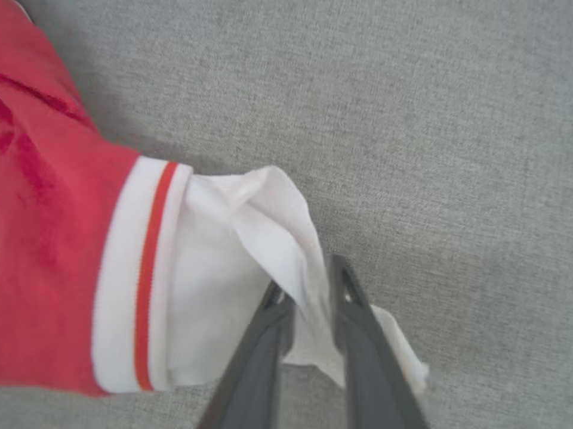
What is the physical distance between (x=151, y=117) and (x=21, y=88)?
0.045 meters

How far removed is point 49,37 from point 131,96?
5.4 centimetres

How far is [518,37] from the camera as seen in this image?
0.140 metres

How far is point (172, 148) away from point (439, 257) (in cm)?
12.8

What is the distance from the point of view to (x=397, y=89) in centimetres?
13.6

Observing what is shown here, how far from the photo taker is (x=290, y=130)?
13.5cm

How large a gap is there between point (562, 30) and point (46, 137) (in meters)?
0.242

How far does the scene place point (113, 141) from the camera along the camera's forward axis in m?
0.138

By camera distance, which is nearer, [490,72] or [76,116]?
[76,116]

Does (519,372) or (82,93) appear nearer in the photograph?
(519,372)

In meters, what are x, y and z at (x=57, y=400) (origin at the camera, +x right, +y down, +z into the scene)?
(-0.102, 0.083, 0.134)

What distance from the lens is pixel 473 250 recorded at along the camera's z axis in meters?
0.126

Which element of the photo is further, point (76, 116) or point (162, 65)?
point (162, 65)

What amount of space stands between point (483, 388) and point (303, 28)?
18.4cm

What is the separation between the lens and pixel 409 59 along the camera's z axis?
13.9cm

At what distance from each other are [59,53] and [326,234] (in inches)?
6.02

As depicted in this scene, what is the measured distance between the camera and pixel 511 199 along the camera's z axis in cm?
12.8

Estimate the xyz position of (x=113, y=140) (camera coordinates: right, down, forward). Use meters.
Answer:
(-0.077, -0.033, 0.138)

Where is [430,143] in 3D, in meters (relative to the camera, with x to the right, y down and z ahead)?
(0.066, -0.033, 0.132)

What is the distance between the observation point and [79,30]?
5.73 inches

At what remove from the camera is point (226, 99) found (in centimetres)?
13.8
